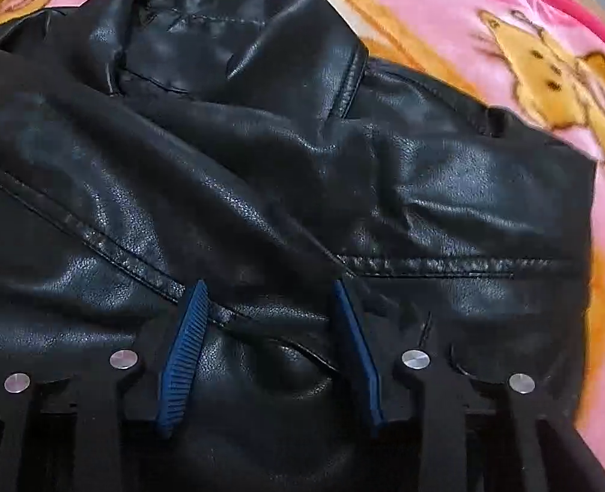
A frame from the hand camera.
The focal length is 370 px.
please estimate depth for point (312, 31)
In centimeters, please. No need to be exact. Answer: Looks like 17 cm.
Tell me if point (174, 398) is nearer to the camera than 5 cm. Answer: No.
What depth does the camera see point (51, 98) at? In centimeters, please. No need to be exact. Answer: 12 cm.
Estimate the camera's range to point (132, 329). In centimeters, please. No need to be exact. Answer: Roughly 10 cm from the viewpoint.
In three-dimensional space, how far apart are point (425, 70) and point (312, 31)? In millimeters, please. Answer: That's roughly 88 mm.
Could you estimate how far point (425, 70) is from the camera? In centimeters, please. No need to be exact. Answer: Roughly 21 cm.
